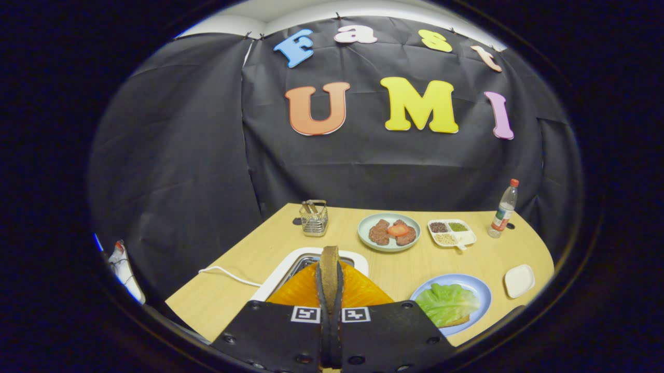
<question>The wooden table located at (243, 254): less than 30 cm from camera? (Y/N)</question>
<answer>N.</answer>
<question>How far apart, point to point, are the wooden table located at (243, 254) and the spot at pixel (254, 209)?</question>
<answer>53.3 cm.</answer>
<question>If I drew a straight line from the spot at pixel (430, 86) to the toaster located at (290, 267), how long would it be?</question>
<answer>91.4 cm.</answer>
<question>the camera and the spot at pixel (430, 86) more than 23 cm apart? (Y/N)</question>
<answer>Y.</answer>
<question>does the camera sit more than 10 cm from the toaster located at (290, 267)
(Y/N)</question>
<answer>Y.</answer>
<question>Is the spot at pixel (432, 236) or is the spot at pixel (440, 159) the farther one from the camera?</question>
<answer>The spot at pixel (440, 159).</answer>
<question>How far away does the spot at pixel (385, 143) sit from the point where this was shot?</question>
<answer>71.2 cm.</answer>
